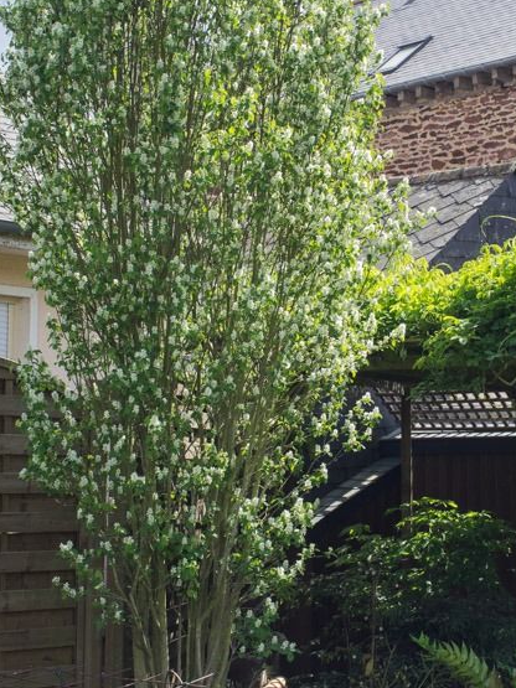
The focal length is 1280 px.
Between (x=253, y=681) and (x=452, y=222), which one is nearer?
(x=253, y=681)

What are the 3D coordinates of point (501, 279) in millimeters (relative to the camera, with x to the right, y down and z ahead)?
(1304, -345, 6799)

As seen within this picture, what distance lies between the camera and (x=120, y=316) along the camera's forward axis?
588cm

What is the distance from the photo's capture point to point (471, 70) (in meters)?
20.1

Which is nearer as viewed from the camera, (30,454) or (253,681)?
(30,454)

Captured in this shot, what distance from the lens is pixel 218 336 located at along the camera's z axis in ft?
20.0

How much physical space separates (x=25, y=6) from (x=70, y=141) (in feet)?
2.30

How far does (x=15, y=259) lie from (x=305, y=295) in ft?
15.3

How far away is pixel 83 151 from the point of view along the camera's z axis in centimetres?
607

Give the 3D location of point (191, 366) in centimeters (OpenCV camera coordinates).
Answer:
(-31, 10, 600)

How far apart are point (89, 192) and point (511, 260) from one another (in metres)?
2.29

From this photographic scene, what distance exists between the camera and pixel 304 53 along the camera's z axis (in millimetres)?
6030

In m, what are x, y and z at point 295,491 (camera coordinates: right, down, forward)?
(0.19, 0.73, 6.33)

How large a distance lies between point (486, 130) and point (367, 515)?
10.8 meters

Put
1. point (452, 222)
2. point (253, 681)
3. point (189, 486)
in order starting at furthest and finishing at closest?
point (452, 222)
point (253, 681)
point (189, 486)

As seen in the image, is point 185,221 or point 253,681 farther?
point 253,681

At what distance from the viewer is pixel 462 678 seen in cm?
707

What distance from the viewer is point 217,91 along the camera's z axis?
19.6 feet

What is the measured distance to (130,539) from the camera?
5.80 meters

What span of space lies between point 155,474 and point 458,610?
2575 millimetres

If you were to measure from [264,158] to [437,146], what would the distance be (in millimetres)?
15558

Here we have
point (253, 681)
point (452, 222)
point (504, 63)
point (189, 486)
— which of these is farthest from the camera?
point (504, 63)

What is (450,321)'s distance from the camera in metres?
6.93
